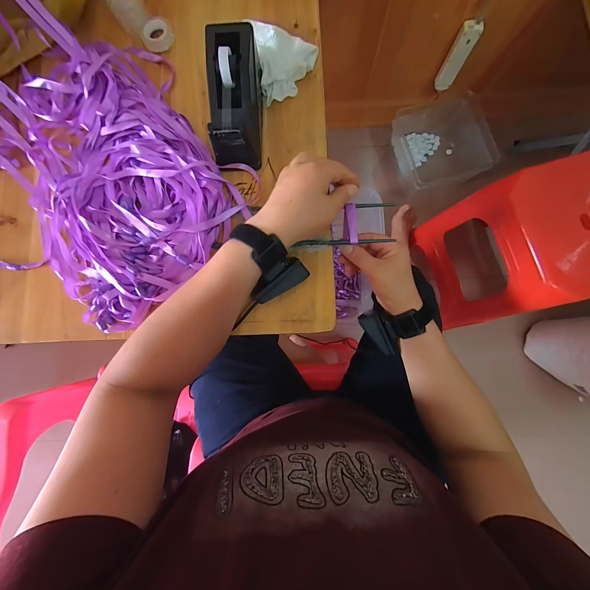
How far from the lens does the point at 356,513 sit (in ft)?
0.66

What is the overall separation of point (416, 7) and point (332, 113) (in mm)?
359

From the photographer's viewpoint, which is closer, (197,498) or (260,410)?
(197,498)

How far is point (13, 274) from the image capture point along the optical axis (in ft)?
1.15

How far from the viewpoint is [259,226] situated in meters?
0.27

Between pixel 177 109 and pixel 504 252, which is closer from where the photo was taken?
pixel 177 109

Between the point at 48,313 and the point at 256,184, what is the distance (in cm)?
33.0

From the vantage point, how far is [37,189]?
0.35 m

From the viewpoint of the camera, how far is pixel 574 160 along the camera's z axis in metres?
0.56

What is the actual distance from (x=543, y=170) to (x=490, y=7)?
55.5 centimetres

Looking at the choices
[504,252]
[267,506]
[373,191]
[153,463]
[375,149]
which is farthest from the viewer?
[375,149]

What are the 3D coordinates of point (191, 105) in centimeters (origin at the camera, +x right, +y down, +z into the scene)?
(-14.8, -27.1, 36.8)

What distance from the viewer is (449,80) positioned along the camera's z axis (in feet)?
2.96

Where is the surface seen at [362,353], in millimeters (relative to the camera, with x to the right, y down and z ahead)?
(143, 124, 546)

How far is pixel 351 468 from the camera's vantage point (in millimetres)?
235

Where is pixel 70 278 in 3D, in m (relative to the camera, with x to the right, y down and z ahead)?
(-0.294, -0.021, 0.336)

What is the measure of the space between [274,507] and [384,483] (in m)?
0.10

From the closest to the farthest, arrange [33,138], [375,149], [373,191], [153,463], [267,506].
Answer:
[267,506] → [153,463] → [33,138] → [373,191] → [375,149]

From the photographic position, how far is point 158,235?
1.047ft

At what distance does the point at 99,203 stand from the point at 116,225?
0.05m

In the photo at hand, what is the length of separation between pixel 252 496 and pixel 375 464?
0.375 ft

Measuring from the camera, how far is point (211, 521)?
200 millimetres

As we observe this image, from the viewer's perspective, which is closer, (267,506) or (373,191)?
(267,506)
